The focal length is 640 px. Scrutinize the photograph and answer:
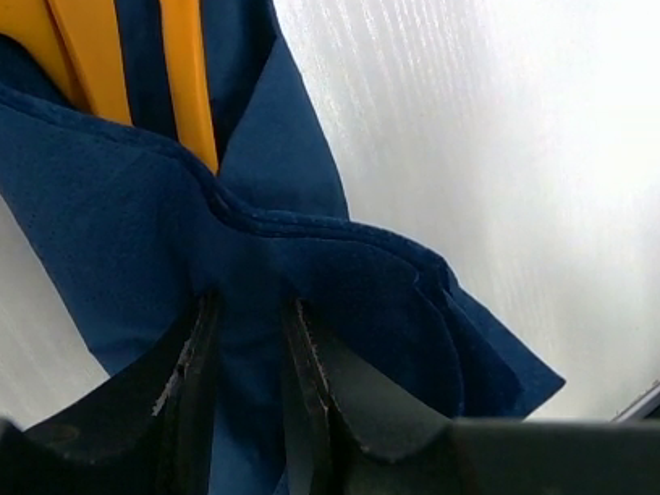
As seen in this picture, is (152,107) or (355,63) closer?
(152,107)

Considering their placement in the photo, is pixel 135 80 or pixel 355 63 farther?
pixel 355 63

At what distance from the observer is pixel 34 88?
0.362 ft

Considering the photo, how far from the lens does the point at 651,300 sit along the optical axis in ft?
0.874

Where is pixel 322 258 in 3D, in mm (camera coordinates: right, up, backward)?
(-2, -2, -137)

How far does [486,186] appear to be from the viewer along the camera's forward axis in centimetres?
19.6

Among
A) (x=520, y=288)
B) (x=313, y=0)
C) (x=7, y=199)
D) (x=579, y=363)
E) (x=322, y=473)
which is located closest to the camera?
(x=322, y=473)

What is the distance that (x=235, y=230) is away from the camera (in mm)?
131

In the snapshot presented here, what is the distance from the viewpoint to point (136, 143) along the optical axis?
0.385ft

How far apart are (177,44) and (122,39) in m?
0.010

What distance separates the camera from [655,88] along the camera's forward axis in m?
0.223

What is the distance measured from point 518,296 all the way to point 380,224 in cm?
6.9

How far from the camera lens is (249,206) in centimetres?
13.1

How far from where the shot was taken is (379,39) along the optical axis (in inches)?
6.25

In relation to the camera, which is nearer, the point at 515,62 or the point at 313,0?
the point at 313,0

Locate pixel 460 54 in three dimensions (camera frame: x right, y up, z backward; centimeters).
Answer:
(3.5, 5.2, -17.4)

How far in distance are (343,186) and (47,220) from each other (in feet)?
0.253

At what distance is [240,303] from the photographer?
141 millimetres

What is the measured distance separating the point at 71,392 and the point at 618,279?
0.199 m

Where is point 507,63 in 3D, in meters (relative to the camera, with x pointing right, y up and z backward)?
(0.049, 0.052, -0.184)

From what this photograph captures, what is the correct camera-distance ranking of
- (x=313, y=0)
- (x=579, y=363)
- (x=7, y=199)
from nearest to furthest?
(x=7, y=199) → (x=313, y=0) → (x=579, y=363)

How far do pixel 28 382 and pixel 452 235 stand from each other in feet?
0.408

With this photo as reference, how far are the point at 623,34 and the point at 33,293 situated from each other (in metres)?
0.187
